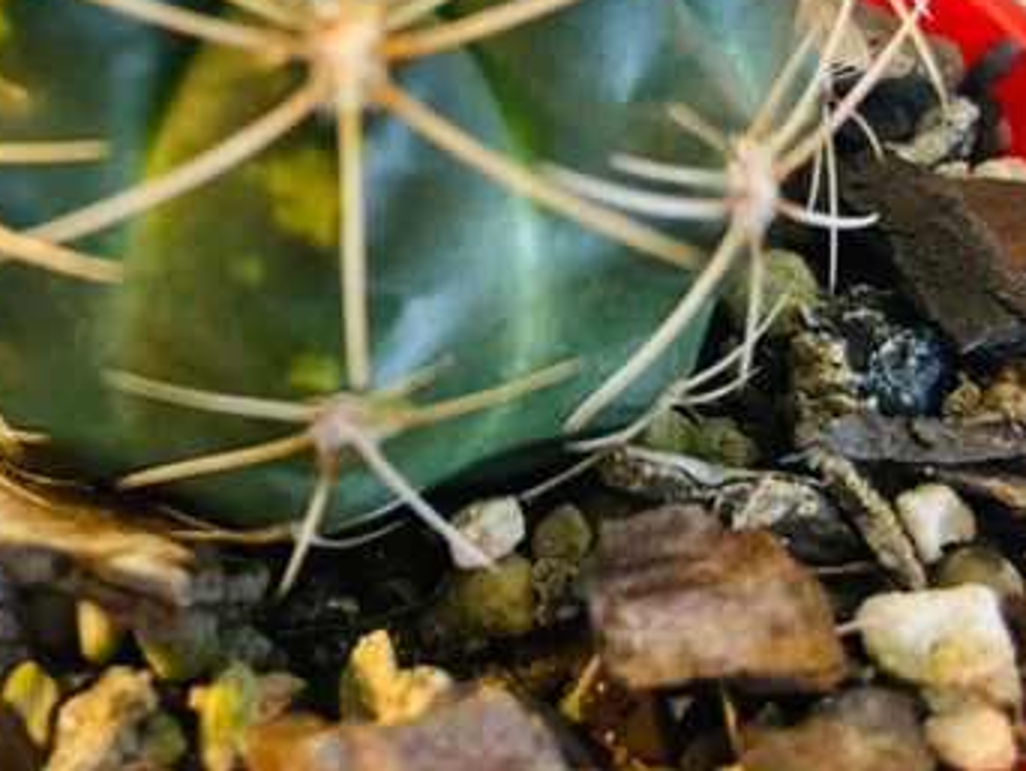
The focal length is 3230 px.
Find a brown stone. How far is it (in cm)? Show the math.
Position in the image: (706, 604)
Endpoints: (589, 574), (838, 640)
Size in the image = √((838 − 589)² + (640 − 574)²) = 258 px
Actual size ≈ 1.2 cm
Distance from the camera = focal length × actual size / size in the image = 3230 × 1.2 / 258 = 15.0 cm
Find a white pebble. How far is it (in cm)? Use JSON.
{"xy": [943, 637], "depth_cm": 14.8}
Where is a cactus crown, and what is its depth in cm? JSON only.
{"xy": [286, 37], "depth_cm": 12.8}
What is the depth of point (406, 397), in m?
0.137
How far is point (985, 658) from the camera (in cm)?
14.8
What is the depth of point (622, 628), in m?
0.145
